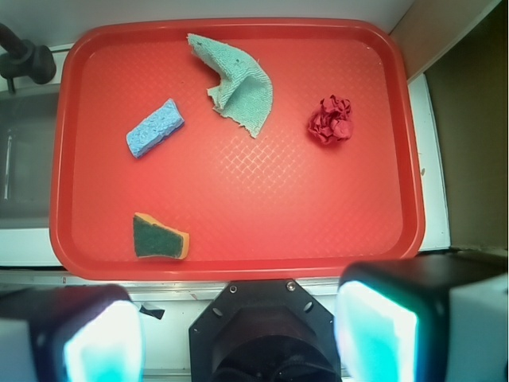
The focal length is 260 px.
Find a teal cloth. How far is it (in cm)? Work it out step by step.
Pixel: (239, 83)
Edge pixels: (212, 100), (245, 53)
Span in the image = sqrt((245 - 212)^2 + (100 - 53)^2) = 57 px
True span: about 5.9 cm
Depth = focal length * true span / span in the image = 260 * 5.9 / 57 = 26.9 cm
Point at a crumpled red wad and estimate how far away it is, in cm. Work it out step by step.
Pixel: (332, 119)
Edge pixels: (327, 98), (331, 143)
Span in the image = sqrt((331 - 327)^2 + (143 - 98)^2) = 45 px
True span: about 4.7 cm
Depth = focal length * true span / span in the image = 260 * 4.7 / 45 = 27.2 cm
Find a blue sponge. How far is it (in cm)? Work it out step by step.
Pixel: (155, 128)
Edge pixels: (130, 149), (178, 110)
Span in the image = sqrt((178 - 130)^2 + (149 - 110)^2) = 62 px
True span: about 6.5 cm
Depth = focal length * true span / span in the image = 260 * 6.5 / 62 = 27.3 cm
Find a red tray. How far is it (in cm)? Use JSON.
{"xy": [239, 267], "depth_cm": 26.9}
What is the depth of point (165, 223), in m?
0.283
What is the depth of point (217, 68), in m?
0.273
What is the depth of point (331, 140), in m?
0.279
